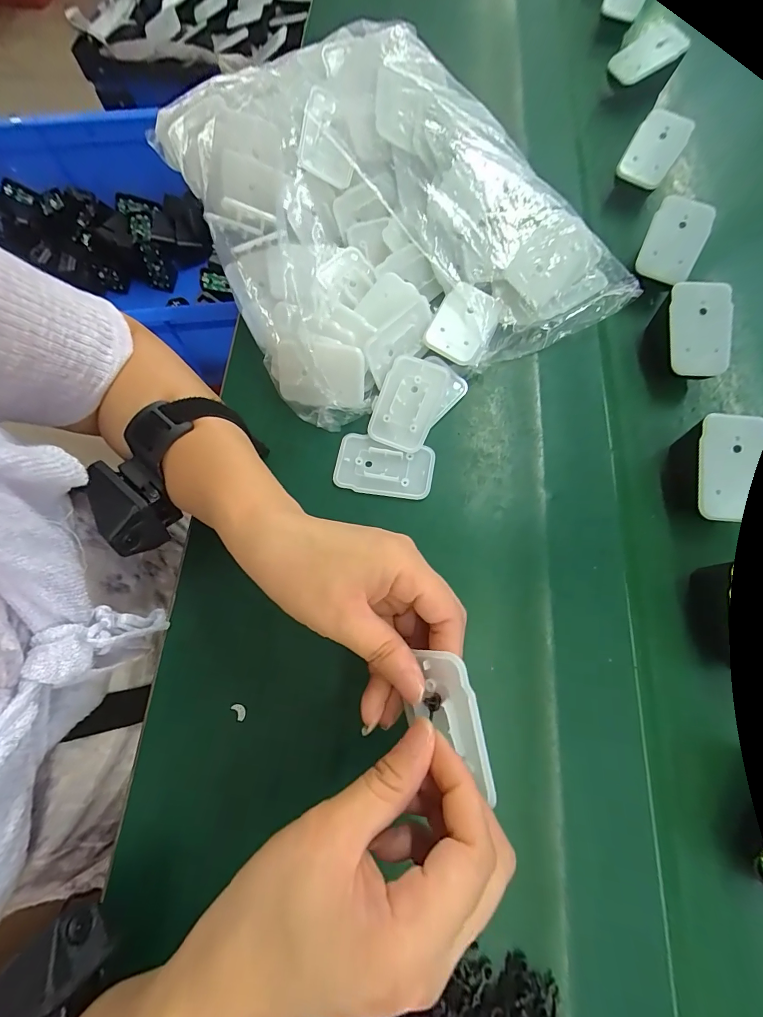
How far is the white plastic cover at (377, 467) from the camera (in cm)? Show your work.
Edge pixels: (337, 458), (433, 476)
Physical size ≈ 7.0 cm
Size in the image = sqrt((433 - 337)^2 + (476 - 458)^2) = 98 px
Focal length ≈ 400 px
Depth = focal length * physical size / size in the image = 400 * 7.0 / 98 = 28.6 cm
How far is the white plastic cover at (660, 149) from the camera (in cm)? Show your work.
Edge pixels: (675, 113), (633, 185)
Physical size ≈ 7.3 cm
Size in the image = sqrt((675 - 633)^2 + (185 - 113)^2) = 83 px
Depth = focal length * physical size / size in the image = 400 * 7.3 / 83 = 35.2 cm
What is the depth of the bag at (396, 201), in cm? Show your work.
Edge pixels: (310, 44), (481, 372)
Physical size ≈ 28.9 cm
Size in the image = sqrt((481 - 310)^2 + (372 - 44)^2) = 370 px
Depth = focal length * physical size / size in the image = 400 * 28.9 / 370 = 31.2 cm
